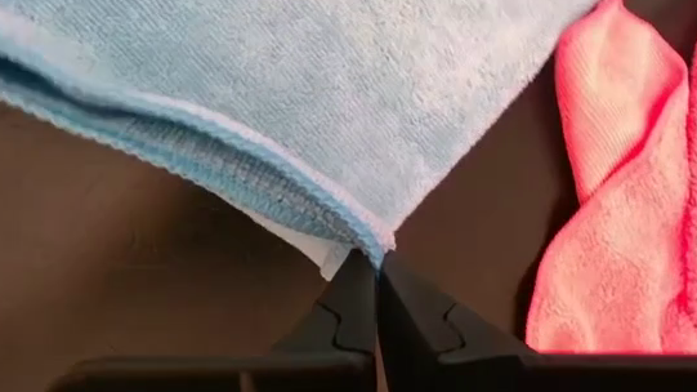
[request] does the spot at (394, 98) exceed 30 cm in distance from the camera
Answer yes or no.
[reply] no
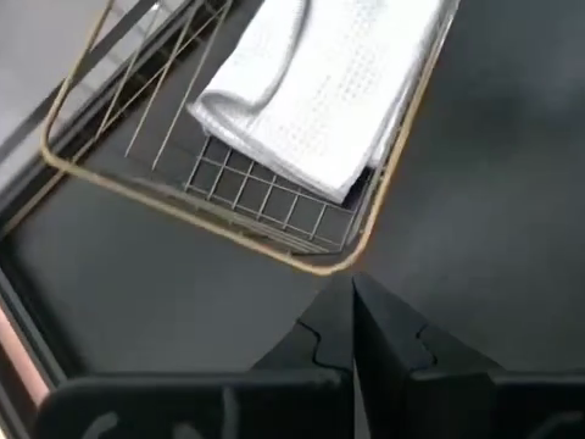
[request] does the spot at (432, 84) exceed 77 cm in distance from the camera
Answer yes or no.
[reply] no
